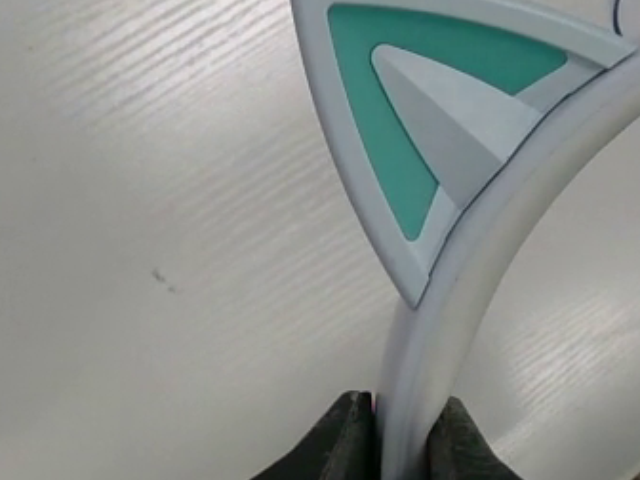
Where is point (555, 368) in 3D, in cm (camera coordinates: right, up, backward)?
(10.5, -5.7, -31.8)

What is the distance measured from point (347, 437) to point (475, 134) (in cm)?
5.0

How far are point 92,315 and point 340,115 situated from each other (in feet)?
0.660

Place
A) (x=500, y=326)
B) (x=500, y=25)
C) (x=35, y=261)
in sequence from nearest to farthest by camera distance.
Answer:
1. (x=500, y=25)
2. (x=35, y=261)
3. (x=500, y=326)

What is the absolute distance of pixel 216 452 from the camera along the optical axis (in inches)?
11.57

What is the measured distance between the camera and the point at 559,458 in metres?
0.316

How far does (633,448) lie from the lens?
32.2cm

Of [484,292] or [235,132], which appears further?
[235,132]

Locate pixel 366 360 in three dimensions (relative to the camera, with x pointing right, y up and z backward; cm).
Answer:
(2.0, -5.0, -30.6)

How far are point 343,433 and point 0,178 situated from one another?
21.6 centimetres

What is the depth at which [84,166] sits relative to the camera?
0.295 metres

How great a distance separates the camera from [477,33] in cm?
11.4

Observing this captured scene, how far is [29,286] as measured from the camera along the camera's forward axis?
289mm

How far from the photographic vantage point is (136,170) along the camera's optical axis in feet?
0.976

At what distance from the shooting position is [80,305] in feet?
0.954

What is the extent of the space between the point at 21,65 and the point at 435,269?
227 millimetres

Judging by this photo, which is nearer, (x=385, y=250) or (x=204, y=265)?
(x=385, y=250)

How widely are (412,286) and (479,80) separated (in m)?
0.033

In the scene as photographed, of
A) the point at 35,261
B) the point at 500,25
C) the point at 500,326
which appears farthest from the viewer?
the point at 500,326

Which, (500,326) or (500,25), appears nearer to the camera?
(500,25)

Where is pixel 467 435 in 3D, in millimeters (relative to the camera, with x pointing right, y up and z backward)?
(23, -30, -112)

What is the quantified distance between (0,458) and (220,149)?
140 mm

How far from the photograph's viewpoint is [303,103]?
30.9cm
